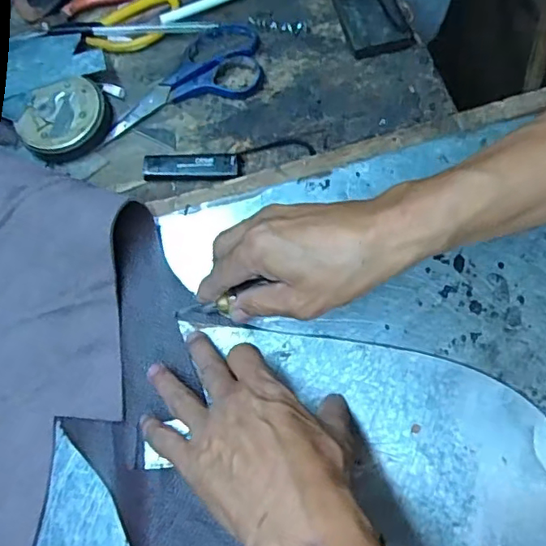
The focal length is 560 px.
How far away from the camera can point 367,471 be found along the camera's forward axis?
37.9cm

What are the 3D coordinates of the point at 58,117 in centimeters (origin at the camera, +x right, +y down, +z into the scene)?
(-17.9, -13.0, 47.1)

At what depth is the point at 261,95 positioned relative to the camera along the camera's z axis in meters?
0.49

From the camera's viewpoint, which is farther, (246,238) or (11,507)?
(11,507)

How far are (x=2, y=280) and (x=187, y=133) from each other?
0.19 metres

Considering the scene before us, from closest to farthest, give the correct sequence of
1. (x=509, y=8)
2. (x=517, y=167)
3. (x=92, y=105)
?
(x=517, y=167), (x=92, y=105), (x=509, y=8)

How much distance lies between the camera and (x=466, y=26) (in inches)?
57.64

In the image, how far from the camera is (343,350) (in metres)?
0.41

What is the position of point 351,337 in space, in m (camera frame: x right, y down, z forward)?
(0.057, 0.047, 0.408)

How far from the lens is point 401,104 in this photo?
1.587ft

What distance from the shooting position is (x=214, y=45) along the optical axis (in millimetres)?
510

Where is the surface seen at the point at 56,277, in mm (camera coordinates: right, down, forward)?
(-160, 4, 417)

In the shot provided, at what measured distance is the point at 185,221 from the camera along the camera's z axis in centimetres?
45.2

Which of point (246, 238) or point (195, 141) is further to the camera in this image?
point (195, 141)

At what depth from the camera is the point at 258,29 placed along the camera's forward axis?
510mm

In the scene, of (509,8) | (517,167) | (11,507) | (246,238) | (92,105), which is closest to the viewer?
(517,167)

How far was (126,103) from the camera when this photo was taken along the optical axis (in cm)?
49.9

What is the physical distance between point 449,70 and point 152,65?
1.18 meters

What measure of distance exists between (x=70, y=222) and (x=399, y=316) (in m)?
0.25

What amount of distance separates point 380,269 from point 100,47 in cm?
35.1

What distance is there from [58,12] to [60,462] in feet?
1.29

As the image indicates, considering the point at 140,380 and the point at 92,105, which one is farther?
the point at 92,105

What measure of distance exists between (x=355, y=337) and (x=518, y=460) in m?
0.14
